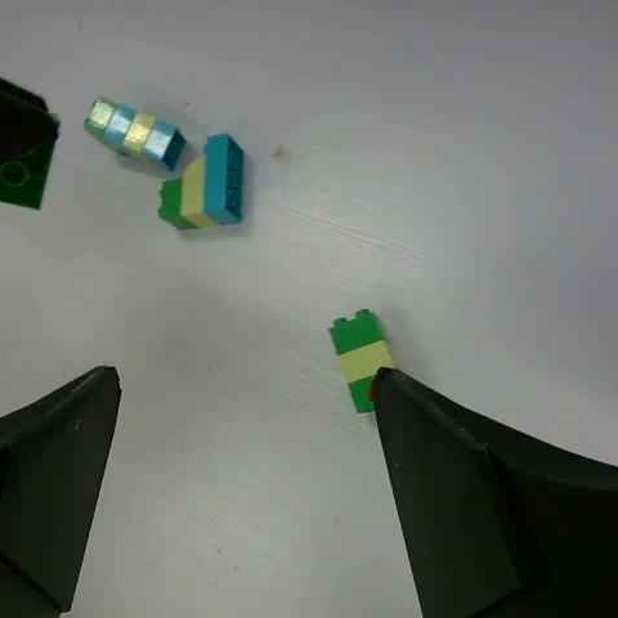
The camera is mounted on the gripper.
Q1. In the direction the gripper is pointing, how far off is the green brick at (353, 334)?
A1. 11.8 cm.

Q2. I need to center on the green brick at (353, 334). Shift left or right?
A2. Right.

